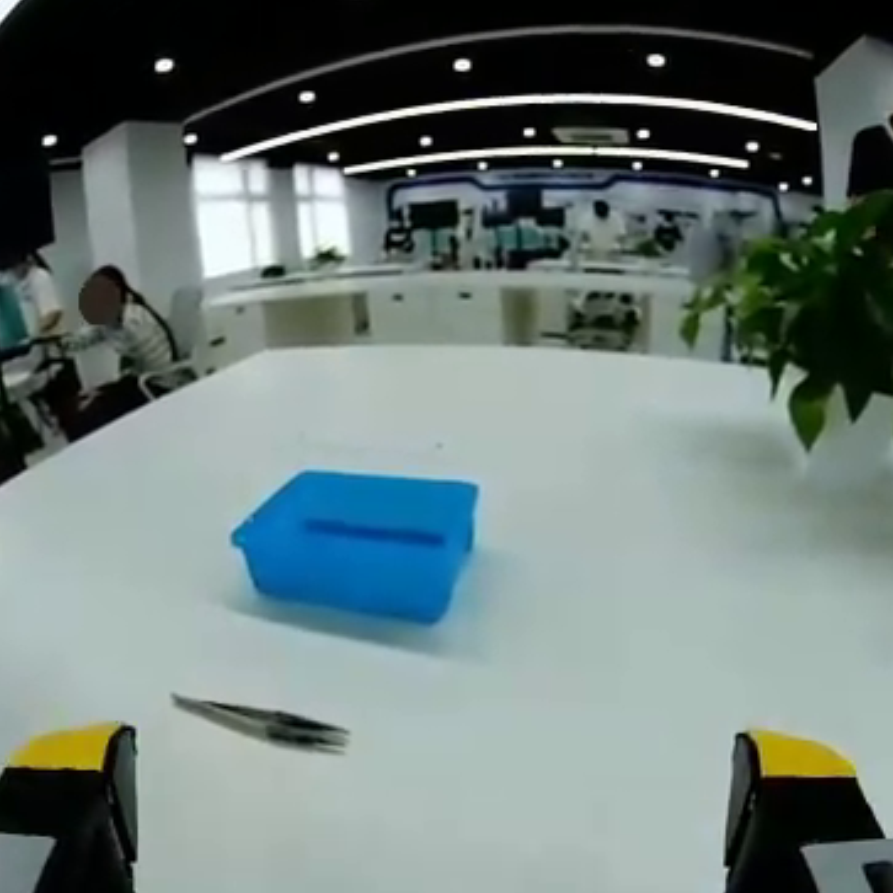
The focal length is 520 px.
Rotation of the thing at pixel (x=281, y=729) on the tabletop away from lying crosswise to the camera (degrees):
14 degrees
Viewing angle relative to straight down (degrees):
67 degrees
